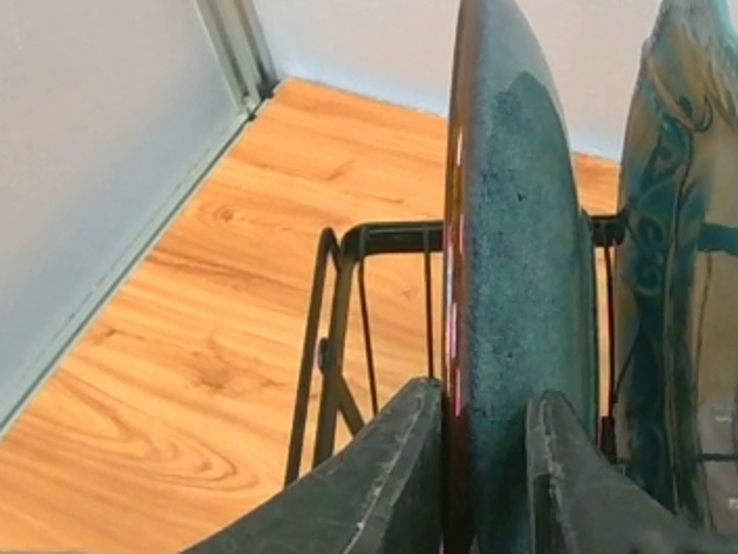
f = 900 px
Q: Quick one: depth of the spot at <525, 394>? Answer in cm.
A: 14.0 cm
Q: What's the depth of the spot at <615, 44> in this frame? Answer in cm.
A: 60.5 cm
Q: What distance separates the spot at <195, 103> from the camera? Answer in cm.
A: 78.0 cm
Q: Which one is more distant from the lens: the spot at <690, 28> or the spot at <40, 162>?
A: The spot at <40, 162>
